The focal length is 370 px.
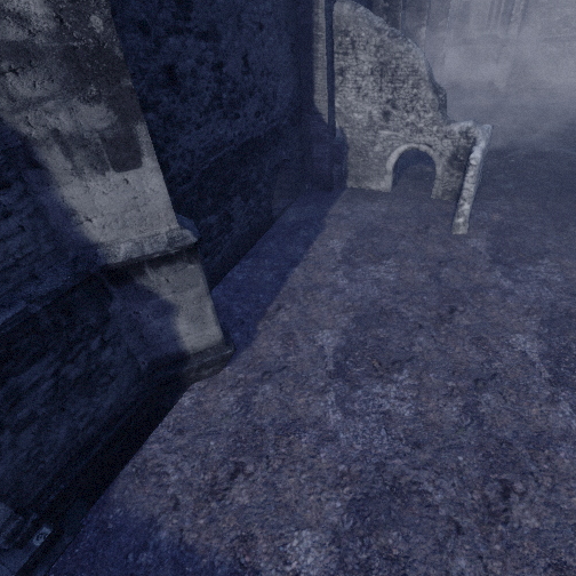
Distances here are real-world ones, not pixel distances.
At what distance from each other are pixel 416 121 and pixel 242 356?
309 inches

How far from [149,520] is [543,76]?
2635 centimetres

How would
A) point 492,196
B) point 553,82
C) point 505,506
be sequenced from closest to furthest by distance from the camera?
point 505,506 → point 492,196 → point 553,82

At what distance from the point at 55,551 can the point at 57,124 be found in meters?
4.65

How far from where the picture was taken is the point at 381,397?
5.36 meters

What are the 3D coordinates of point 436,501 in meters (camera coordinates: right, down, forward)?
(1.76, 2.54, 4.11)

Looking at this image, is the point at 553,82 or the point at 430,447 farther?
the point at 553,82

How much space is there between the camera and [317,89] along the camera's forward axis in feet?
33.4

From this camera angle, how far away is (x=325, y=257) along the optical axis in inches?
341

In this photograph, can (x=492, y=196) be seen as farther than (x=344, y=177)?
No

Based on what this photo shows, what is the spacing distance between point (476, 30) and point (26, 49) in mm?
24903

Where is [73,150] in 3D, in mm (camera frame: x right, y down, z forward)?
(-2193, -1404, 4013)

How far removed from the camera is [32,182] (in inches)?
158

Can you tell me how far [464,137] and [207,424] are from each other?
9.24 metres

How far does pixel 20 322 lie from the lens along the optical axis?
389cm

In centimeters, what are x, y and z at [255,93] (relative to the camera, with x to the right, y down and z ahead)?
(-68, -422, 827)

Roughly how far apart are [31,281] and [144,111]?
309cm

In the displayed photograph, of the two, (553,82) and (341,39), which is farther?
(553,82)

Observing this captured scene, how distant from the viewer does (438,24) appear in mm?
18640

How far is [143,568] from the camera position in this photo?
3.97 metres

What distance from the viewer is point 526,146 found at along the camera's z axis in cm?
1341

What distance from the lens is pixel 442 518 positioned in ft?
13.0

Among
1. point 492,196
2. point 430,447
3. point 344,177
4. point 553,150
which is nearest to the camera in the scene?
point 430,447
